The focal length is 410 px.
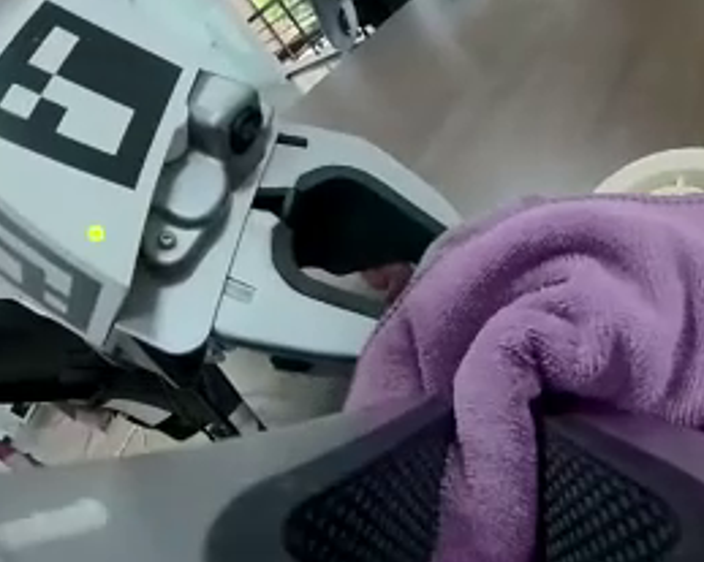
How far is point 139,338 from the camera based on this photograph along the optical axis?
5.13 inches

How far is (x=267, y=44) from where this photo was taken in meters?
4.942

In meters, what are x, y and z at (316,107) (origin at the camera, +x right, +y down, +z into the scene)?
(-0.063, -0.256, 0.601)

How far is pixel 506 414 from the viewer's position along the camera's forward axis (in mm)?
92

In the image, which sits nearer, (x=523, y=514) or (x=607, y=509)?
(x=607, y=509)

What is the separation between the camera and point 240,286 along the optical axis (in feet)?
0.477

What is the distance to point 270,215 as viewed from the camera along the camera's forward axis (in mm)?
160

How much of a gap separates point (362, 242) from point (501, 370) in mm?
122

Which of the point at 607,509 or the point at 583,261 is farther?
the point at 583,261

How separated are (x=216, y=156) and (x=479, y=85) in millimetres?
267

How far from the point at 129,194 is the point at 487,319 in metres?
0.103

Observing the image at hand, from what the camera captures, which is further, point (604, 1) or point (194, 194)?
point (604, 1)

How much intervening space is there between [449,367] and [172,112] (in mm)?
113

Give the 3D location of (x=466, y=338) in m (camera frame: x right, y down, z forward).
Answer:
(0.030, 0.016, 0.110)

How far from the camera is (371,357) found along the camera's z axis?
131 mm

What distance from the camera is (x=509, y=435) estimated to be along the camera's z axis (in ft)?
0.298

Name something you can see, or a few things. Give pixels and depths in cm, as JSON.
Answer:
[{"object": "fan", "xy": [691, 172], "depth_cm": 10.0}, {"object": "cloth", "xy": [634, 310], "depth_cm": 8.4}]

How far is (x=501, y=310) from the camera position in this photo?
0.329 ft
